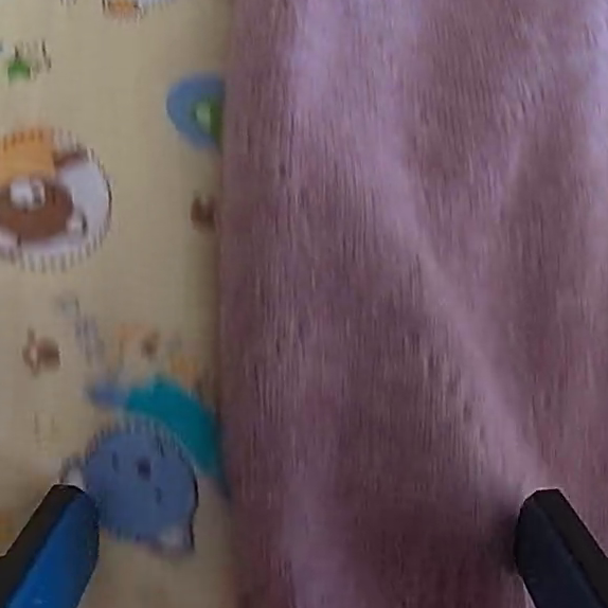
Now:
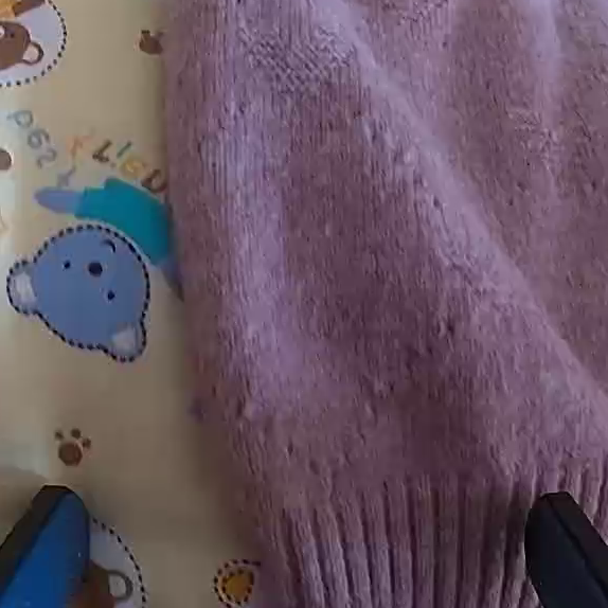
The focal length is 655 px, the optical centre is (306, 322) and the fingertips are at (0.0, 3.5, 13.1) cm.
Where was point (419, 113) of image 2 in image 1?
[473, 315]
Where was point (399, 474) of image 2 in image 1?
out of view
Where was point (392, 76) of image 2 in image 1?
[449, 274]
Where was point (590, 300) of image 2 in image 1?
out of view
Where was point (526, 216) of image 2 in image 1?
[562, 416]
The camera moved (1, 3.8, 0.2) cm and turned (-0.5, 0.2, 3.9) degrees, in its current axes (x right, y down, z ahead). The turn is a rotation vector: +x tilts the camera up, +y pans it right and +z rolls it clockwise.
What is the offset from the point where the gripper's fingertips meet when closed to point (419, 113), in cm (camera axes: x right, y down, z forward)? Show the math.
Match in image 1: (473, 315)
Lens distortion: small
Without the rotation = (473, 315) rotated by (0.5, -0.2, -3.9) degrees = (470, 298)
Disparity in y = 298 − 113 = 185 px
Pixels from centre = 298 − 322 = -24 px
Depth = (focal length × move down − pixels from centre × move ahead) / disparity = (655 × 3.8 − (-24) × 0.2) / 185 = (2489 − (-4.8)) / 185 = 2493.8 / 185 = 13.5 cm
Right of the camera ≈ 2.5 cm
Down from the camera ≈ -4.5 cm
From the fingertips = (right, down, depth) − fingertips = (2.5, -4.5, 13.5) − (0.0, 3.5, 13.1) = (2.5, -8.0, 0.4) cm
Between the fingers? no
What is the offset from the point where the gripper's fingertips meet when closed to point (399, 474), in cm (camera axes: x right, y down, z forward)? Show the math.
Match in image 1: out of view, so can't triangulate
Estimated depth ≈ 11.3 cm
Right of the camera = (x − centre x) × depth / focal length = (399 − 306) × 11.3 / 655 = 1.6 cm
Down from the camera = (y − centre y) × depth / focal length = (474 − 322) × 11.3 / 655 = 2.6 cm
From the fingertips = (right, down, depth) − fingertips = (1.6, 2.6, 11.3) − (0.0, 3.5, 13.1) = (1.6, -0.9, -1.8) cm
Between the fingers? maybe
